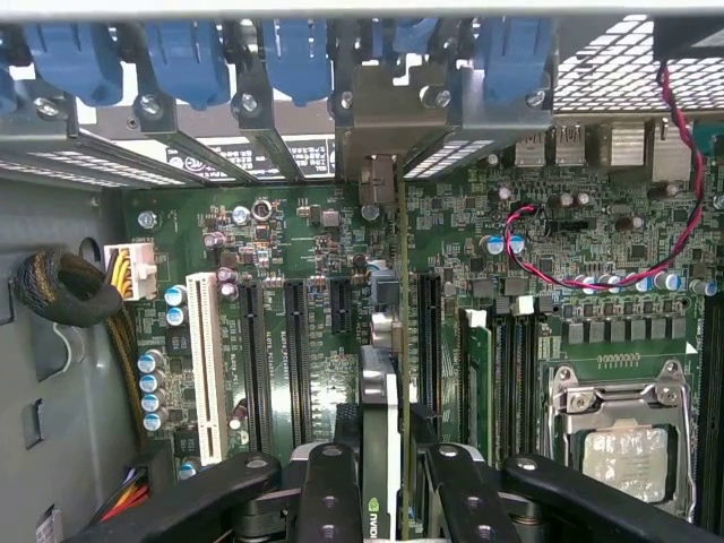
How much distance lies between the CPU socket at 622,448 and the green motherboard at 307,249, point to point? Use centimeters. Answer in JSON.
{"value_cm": 18.2}
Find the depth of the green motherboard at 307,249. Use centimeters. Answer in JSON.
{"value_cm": 20.5}
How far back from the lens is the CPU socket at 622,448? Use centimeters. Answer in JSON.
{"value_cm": 21.6}
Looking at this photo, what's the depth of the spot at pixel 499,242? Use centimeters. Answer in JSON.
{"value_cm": 20.0}
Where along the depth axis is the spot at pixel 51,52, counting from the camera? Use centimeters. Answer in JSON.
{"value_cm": 7.6}
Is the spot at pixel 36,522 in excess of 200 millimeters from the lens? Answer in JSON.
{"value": false}
